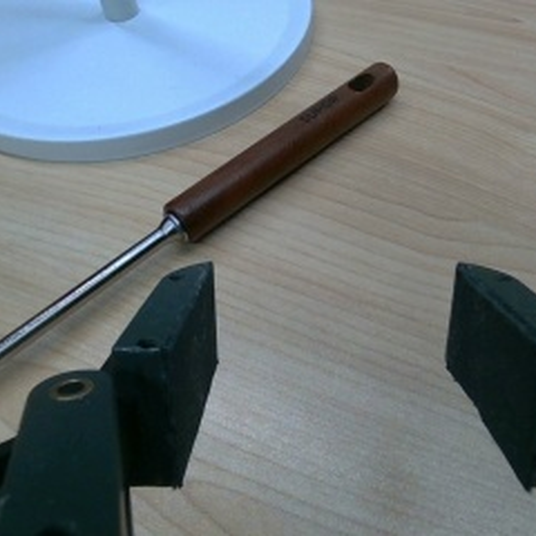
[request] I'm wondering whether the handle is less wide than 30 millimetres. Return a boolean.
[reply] True
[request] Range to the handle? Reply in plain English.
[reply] From where the picture was taken, the handle is about 192 millimetres away.
